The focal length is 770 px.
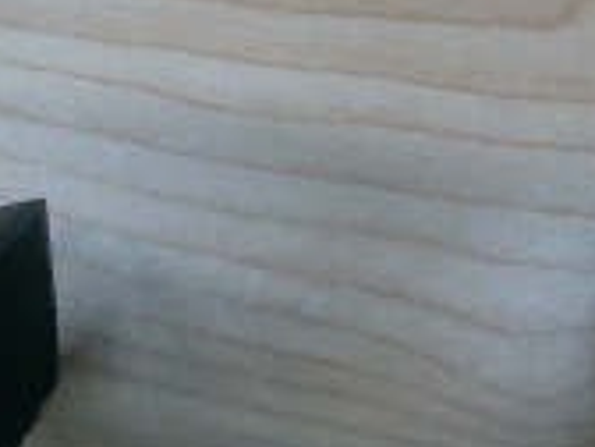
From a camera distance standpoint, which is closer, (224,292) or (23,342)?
(23,342)

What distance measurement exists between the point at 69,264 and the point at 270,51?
4.7 cm

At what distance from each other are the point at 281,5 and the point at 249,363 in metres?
0.062

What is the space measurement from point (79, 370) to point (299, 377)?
2.9 centimetres

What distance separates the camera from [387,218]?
4.40 inches

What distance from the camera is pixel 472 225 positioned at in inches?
4.39

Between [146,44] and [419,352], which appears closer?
[419,352]

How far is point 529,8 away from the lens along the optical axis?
130 mm

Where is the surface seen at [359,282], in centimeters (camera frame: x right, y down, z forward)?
(0.9, 0.8, 10.7)

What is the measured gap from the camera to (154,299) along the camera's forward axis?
106 millimetres

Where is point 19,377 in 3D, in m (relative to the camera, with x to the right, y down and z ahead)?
(-0.029, 0.016, 0.081)

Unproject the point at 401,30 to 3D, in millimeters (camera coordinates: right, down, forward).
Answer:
(17, -32, 127)

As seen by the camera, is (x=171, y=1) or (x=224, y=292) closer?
(x=224, y=292)

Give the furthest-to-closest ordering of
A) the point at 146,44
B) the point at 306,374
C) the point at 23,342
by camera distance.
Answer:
the point at 146,44
the point at 306,374
the point at 23,342

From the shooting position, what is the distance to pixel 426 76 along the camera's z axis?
12.3 cm

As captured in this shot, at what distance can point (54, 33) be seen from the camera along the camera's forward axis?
0.126 metres

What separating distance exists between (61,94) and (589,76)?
8.4 centimetres

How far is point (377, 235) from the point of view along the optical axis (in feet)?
0.363

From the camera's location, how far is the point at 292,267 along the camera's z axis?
108mm

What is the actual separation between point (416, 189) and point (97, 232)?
0.047 m

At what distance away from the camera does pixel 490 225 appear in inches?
4.39

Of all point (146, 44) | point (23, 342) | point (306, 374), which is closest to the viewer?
point (23, 342)
